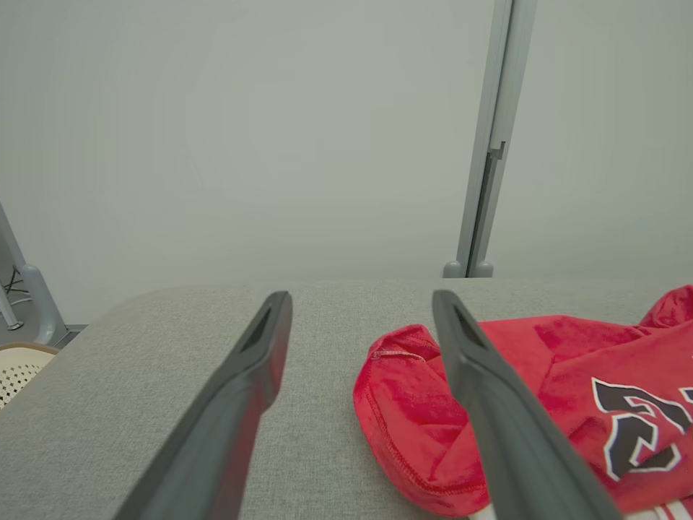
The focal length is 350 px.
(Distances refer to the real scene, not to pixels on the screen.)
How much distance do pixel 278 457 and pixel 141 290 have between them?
75.3 centimetres

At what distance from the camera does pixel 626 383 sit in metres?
0.228

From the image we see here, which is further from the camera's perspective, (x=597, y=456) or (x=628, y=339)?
(x=628, y=339)

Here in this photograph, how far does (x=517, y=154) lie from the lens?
699mm

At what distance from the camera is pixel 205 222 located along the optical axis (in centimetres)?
77.3

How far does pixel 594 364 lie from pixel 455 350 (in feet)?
0.747

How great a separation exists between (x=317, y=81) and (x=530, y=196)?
1.612ft

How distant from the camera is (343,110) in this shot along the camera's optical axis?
0.674 meters

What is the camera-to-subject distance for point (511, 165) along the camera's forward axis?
0.709m

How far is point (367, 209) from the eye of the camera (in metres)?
0.756

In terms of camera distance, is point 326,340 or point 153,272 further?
point 153,272

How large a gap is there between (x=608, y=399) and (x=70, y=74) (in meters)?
0.898

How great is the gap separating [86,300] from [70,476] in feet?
2.504

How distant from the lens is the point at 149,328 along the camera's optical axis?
1.296 ft

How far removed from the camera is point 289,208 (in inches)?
29.85

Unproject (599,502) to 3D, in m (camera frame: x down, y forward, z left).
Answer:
(0.036, 0.047, -0.038)

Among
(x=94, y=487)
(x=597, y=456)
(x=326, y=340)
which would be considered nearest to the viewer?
(x=597, y=456)

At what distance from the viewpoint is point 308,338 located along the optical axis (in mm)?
355

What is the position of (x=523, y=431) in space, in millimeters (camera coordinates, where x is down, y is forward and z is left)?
(31, 61, -32)

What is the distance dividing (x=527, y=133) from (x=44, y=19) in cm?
88.3

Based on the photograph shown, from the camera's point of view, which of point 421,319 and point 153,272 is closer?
point 421,319

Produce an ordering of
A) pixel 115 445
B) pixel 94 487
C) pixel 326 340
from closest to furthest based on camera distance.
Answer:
pixel 94 487 < pixel 115 445 < pixel 326 340

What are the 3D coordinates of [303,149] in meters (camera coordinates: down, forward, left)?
(-0.214, 0.707, 0.082)
